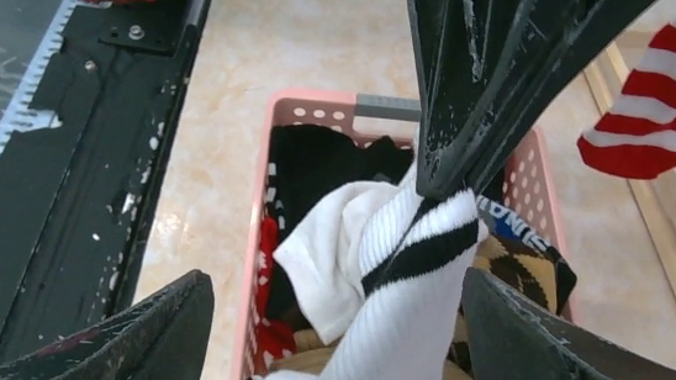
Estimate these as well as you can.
### To bring the soft plain white sock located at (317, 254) over to the basket located at (364, 116), does the robot need to move it down or up in the image?
Up.

### Is the soft plain white sock placed to the right of the hand? Write 1 for yes and 0 for no.
0

### Is moving the gripper left a move away from the basket located at (364, 116)? Write 1 for yes and 0 for no.
1

